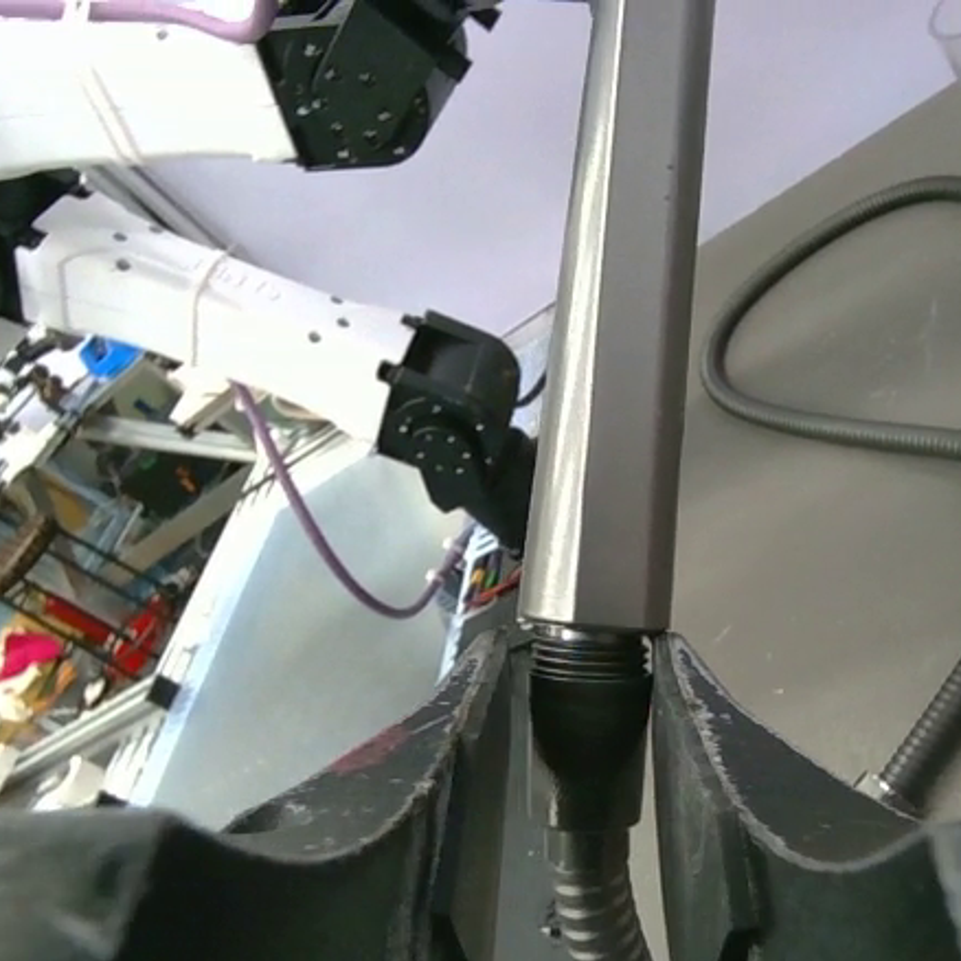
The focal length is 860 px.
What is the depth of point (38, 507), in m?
3.149
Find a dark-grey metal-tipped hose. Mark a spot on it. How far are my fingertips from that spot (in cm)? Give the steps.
Where the fingertips would meet: pixel (585, 650), depth ≈ 14.9 cm
Dark-grey metal-tipped hose: pixel (600, 926), depth ≈ 14.2 cm
Ahead = object depth - fingertip depth = 14.2 - 14.9 = -0.7 cm
Right of the fingertips ≈ 0.2 cm
Down from the fingertips ≈ 4.5 cm
Distance = √(ahead² + right² + down²) = √((-0.7)² + 0.2² + 4.5²) = 4.6 cm
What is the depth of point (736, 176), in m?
0.704
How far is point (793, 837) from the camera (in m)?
0.068
